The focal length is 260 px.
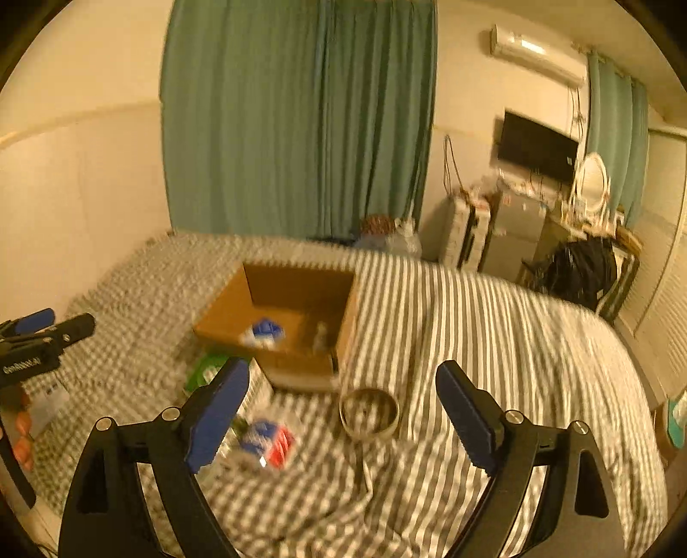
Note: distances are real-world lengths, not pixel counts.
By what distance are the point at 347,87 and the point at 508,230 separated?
1.711m

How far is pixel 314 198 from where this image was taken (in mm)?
2233

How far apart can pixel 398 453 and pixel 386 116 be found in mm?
2265

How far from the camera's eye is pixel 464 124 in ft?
5.356

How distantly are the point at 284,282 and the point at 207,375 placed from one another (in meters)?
0.228

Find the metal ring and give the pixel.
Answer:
(369,412)

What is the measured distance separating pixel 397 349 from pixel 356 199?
206.0cm

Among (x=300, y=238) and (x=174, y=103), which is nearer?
(x=174, y=103)

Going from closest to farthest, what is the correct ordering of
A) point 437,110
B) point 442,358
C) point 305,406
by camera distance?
point 305,406 → point 442,358 → point 437,110

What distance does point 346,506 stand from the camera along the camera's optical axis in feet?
0.733

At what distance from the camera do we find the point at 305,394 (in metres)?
0.378

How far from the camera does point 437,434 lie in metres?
0.299

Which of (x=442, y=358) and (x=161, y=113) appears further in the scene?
(x=161, y=113)

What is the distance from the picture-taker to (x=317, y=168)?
84.47 inches

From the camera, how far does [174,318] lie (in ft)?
1.553

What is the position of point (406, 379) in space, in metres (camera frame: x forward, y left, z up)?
(0.389, -0.099, -0.142)

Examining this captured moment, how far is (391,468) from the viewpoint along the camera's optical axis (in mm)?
262

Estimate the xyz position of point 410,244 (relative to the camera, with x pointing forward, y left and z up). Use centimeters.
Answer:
(163.2, -42.8, 27.8)
